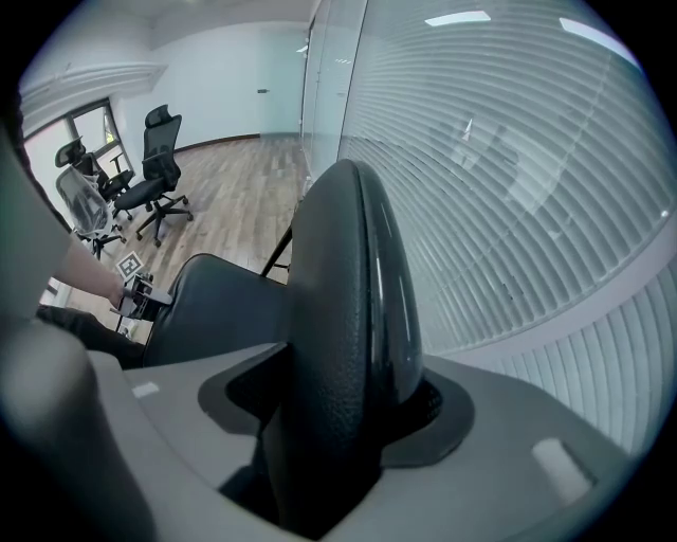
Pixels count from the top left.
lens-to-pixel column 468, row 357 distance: 27.4 cm
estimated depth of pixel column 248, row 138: 340.7 cm
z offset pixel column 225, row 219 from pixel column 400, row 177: 91.4 cm
